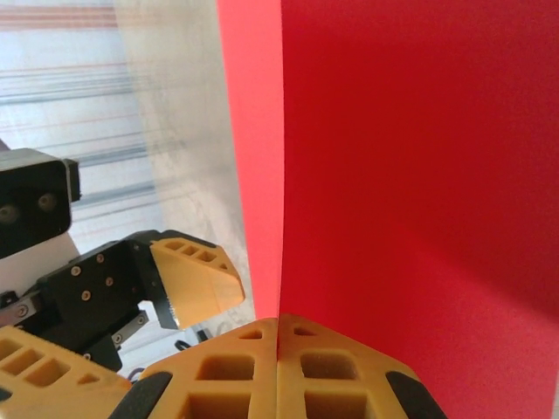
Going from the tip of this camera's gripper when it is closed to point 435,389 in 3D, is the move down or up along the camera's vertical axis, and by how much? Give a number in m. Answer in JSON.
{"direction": "down", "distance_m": 0.030}

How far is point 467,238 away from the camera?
0.096 meters

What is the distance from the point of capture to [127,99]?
1.930ft

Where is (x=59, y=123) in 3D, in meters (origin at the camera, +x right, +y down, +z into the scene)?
(-0.354, -0.137, 0.555)

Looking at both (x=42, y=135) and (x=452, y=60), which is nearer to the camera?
(x=452, y=60)

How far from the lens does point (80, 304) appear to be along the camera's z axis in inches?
7.27

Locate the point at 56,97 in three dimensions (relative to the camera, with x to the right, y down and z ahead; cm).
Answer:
(-35.2, -17.5, 54.3)

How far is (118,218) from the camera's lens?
0.638 metres

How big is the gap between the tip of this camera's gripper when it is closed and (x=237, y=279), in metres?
0.097

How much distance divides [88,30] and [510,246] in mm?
642

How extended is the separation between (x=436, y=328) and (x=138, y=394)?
9.5cm

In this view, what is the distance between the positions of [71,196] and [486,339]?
194 millimetres

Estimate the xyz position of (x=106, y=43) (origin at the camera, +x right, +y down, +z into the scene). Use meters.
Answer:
(-0.276, -0.266, 0.552)

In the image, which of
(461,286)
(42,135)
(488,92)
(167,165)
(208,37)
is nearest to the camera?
(488,92)

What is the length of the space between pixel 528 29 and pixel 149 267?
20.8 centimetres

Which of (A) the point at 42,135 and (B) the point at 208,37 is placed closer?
(B) the point at 208,37

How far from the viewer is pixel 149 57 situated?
38.2cm

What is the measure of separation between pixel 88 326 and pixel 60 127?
1.596ft

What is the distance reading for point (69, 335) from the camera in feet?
0.585

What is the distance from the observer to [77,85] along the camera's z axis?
0.551m

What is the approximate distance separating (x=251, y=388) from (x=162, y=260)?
0.162m

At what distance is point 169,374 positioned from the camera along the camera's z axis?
63 mm

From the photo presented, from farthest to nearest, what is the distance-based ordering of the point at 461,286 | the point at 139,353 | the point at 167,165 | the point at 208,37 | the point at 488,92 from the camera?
1. the point at 139,353
2. the point at 167,165
3. the point at 208,37
4. the point at 461,286
5. the point at 488,92

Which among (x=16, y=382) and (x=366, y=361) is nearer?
(x=366, y=361)

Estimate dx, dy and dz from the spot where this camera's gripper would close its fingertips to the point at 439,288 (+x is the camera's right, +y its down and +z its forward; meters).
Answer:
(0.051, -0.008, 0.015)

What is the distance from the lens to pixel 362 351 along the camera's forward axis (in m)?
0.071

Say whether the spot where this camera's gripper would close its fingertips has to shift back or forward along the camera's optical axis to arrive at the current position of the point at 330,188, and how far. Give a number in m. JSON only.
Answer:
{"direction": "forward", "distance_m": 0.038}
